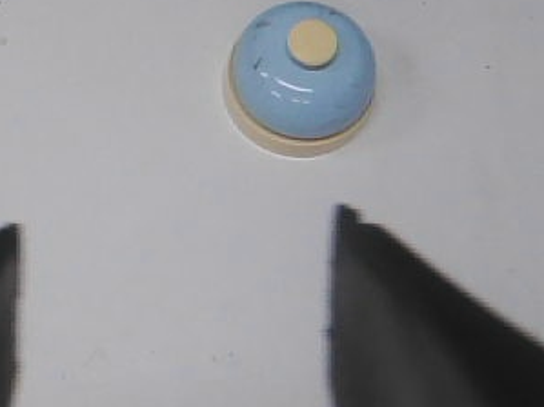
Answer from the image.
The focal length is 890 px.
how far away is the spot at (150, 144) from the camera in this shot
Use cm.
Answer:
36.7 cm from the camera.
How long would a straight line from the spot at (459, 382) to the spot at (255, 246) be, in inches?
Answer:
Looks like 10.8 in.
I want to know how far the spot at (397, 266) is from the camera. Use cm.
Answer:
It's 10.6 cm away.
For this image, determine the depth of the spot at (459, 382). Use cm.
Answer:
Close to 8.8 cm.
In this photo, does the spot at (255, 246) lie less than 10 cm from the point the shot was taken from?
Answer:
no
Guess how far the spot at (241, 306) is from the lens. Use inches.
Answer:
Looks like 13.9 in.
